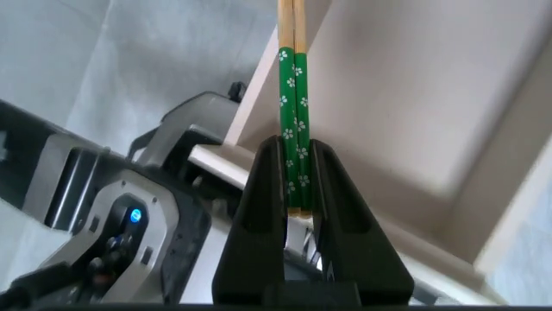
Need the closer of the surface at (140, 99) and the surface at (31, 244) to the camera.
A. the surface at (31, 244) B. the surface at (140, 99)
B. the surface at (140, 99)

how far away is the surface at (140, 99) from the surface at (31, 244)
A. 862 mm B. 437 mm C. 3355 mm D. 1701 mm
A. 862 mm

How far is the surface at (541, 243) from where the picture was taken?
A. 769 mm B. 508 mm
A. 769 mm

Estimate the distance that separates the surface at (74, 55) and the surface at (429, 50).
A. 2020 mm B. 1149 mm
B. 1149 mm

